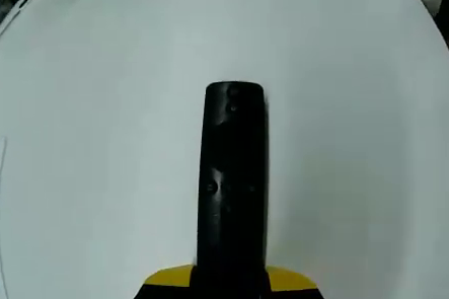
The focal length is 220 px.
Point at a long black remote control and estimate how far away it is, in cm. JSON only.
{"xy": [229, 270], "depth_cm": 10.6}
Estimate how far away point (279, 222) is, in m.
0.133
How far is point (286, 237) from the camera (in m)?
0.131
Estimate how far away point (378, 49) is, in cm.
15.4
